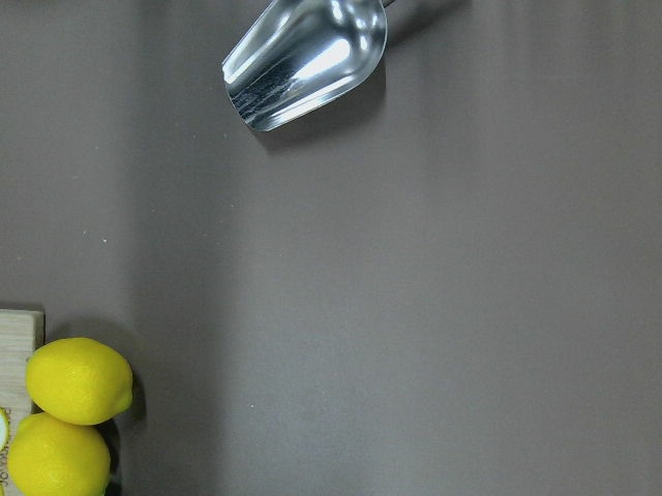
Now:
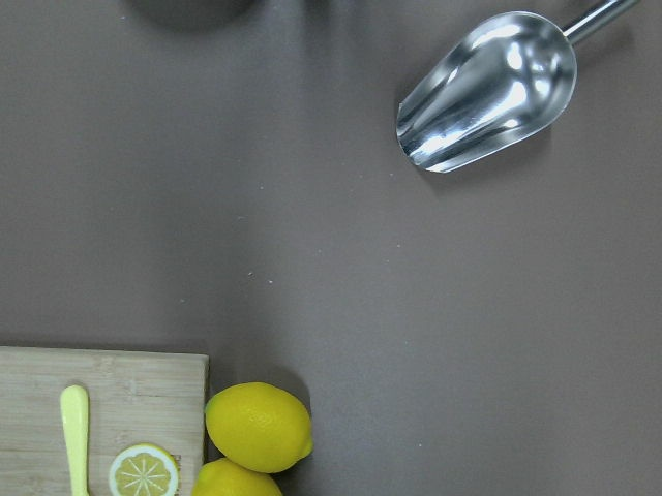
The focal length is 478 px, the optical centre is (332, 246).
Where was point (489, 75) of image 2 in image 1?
[313, 32]
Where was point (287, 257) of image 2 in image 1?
[121, 215]
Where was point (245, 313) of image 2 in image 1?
[80, 270]
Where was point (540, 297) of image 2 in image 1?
[374, 259]
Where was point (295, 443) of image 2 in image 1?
[107, 396]
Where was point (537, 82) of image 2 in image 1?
[361, 38]
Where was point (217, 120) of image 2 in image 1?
[53, 78]
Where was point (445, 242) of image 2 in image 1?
[279, 202]
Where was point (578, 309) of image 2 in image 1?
[413, 272]
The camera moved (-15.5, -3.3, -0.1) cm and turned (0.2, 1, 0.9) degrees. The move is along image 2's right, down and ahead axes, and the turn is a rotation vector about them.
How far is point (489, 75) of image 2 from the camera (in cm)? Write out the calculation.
Same point in image 1: (313, 32)
Lens distortion: small
With the camera's turn undone = (313, 32) rotated by (-0.2, -1, -0.9) degrees = (301, 34)
Shift in x = 301 − 489 = -188 px
Pixels from centre = 301 − 332 = -31 px
Depth = (focal length × move right − pixels from centre × move ahead) ÷ shift = (478 × (-15.5) − (-31) × (-0.1)) ÷ (-188) = (-7409 − 3.1) ÷ (-188) = -7412.1 ÷ (-188) = 39.4 cm
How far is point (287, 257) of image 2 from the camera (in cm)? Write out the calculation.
Same point in image 1: (121, 215)
Lens distortion: small
With the camera's turn undone = (121, 215) rotated by (-0.2, -1, -0.9) degrees = (111, 220)
Shift in x = 111 − 287 = -176 px
Pixels from centre = 111 − 332 = -221 px
Depth = (focal length × move right − pixels from centre × move ahead) ÷ shift = (478 × (-15.5) − (-221) × (-0.1)) ÷ (-176) = (-7409 − 22.1) ÷ (-176) = -7431.1 ÷ (-176) = 42.2 cm
